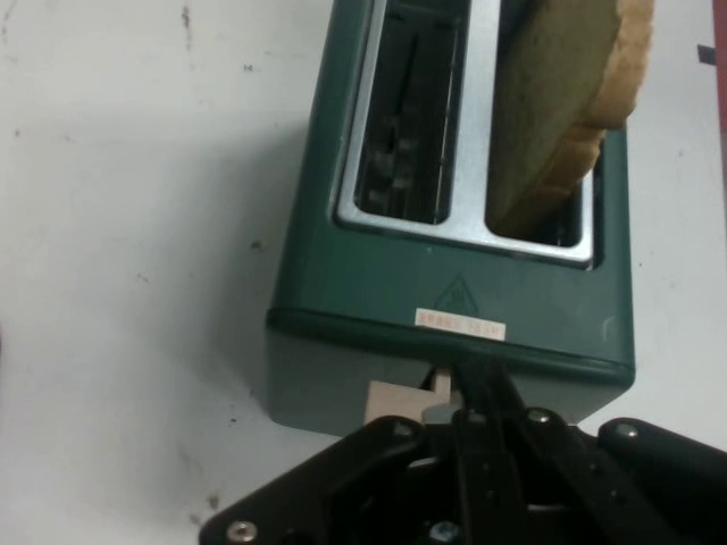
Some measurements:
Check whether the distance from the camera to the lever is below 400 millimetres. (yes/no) Yes
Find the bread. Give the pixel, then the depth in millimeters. (568, 102), 248 millimetres
